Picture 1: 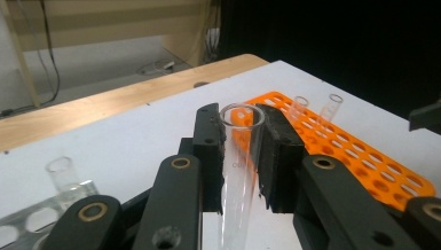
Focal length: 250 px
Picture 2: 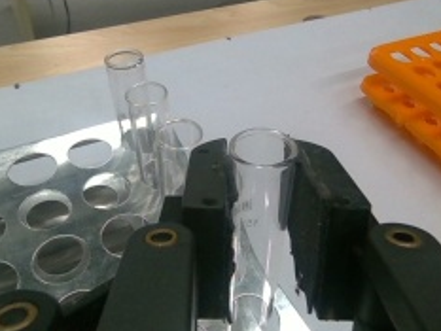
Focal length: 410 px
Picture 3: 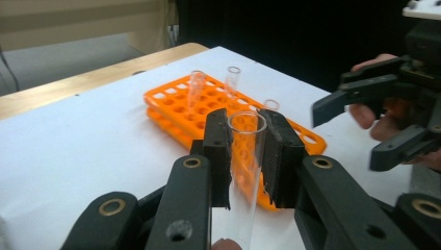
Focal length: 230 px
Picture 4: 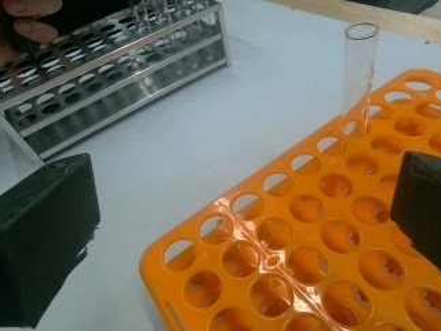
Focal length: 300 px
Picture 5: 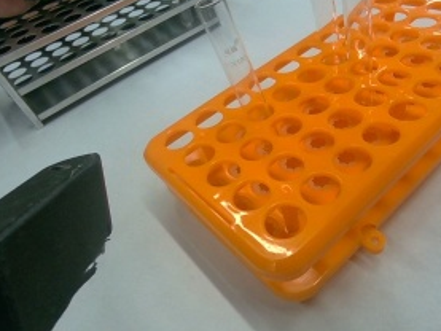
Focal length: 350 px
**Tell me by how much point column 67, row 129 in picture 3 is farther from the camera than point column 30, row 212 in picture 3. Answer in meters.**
0.095 m more distance.

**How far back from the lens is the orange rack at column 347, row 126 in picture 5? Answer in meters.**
Around 0.188 m.

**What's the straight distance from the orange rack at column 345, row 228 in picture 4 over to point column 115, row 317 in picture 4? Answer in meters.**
My estimate is 0.148 m.

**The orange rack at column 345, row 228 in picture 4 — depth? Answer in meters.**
0.150 m, roughly.

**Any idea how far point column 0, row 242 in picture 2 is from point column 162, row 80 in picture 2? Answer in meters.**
I'd say 0.232 m.

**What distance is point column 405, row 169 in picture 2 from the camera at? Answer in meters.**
I'd say 0.296 m.

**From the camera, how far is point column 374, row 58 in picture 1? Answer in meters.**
I'd say 1.039 m.

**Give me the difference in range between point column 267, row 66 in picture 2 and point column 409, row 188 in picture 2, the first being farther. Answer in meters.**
Point column 267, row 66 in picture 2 sits 0.094 m further back.

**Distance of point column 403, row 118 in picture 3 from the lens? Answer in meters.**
Roughly 0.234 m.

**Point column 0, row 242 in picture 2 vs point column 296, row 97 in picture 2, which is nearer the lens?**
The closer one is point column 0, row 242 in picture 2.

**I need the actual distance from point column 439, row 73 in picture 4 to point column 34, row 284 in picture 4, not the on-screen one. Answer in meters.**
Somewhere around 0.265 m.

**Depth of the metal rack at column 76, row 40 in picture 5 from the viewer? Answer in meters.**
Close to 0.384 m.

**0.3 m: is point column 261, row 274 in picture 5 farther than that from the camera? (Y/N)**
N.

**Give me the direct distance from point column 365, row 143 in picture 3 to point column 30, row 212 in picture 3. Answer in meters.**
They're about 0.468 m apart.

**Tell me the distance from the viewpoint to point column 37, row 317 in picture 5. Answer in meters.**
I'd estimate 0.068 m.

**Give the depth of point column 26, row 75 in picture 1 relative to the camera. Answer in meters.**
Roughly 1.299 m from the viewpoint.

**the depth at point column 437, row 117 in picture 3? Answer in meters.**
That's 0.167 m.

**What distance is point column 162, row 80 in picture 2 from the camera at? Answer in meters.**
I'd say 0.347 m.

